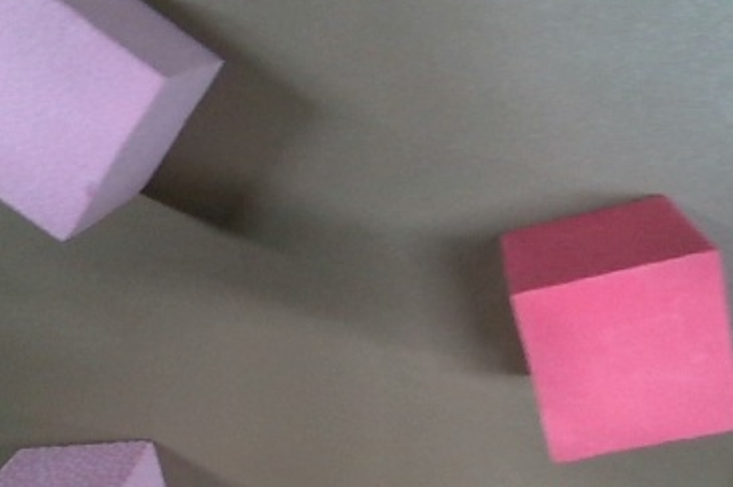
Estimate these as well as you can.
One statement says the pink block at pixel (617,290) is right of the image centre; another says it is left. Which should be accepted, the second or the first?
The first.
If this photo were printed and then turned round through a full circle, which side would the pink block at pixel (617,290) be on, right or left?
Right.
